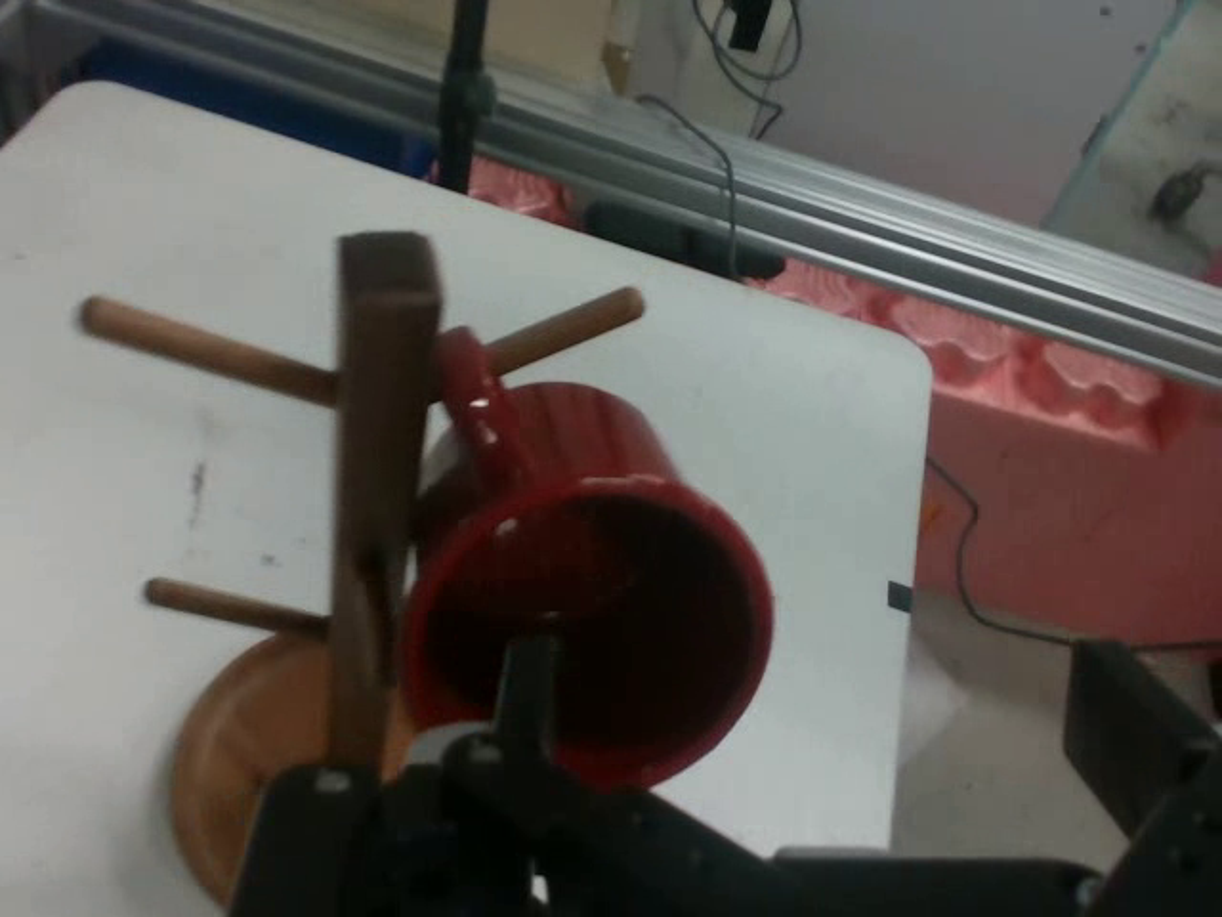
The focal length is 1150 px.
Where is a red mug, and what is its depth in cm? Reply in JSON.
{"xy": [562, 526], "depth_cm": 38.7}
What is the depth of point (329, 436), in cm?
63.3
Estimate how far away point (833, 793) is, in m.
0.559
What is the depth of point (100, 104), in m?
0.757
